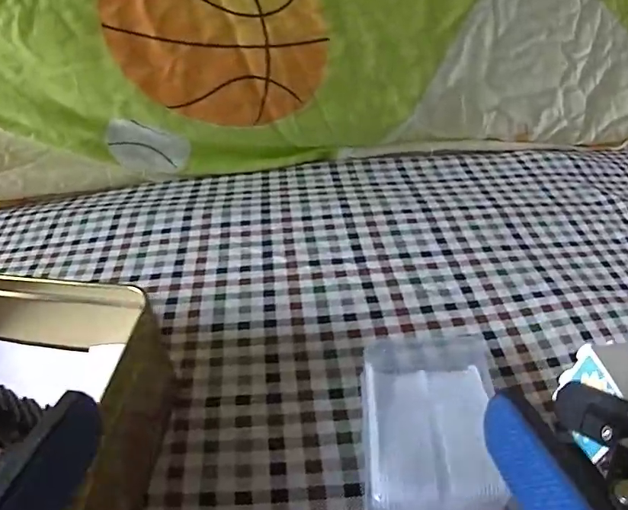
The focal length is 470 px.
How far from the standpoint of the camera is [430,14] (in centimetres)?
30.6

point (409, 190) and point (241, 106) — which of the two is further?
point (409, 190)

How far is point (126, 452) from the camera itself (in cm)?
14.6

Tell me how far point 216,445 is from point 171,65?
0.802ft

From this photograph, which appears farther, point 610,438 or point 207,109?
point 207,109

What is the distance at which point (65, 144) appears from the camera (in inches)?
12.67

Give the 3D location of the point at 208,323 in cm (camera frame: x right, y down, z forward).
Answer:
(-5.6, 3.6, 24.0)

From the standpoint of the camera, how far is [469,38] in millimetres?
323

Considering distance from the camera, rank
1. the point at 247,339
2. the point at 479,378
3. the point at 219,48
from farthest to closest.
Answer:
1. the point at 219,48
2. the point at 247,339
3. the point at 479,378

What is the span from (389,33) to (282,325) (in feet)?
0.730

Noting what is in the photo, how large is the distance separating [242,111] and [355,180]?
104 millimetres

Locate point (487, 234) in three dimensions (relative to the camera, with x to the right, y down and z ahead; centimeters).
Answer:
(11.7, -1.4, 29.8)

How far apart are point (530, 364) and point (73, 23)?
343 millimetres

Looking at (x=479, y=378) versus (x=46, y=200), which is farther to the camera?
(x=46, y=200)

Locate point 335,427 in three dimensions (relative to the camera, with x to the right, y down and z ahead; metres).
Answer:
(0.010, 0.072, 0.186)

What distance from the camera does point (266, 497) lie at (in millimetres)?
159

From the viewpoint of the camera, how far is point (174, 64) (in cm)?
29.1

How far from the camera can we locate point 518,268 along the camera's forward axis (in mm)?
269

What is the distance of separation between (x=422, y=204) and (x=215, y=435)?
219 mm

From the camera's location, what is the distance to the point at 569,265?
0.269 metres

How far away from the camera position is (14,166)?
1.066 ft

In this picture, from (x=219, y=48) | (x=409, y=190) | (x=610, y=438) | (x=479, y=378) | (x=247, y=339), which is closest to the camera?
(x=610, y=438)

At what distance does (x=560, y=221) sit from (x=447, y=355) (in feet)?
0.615
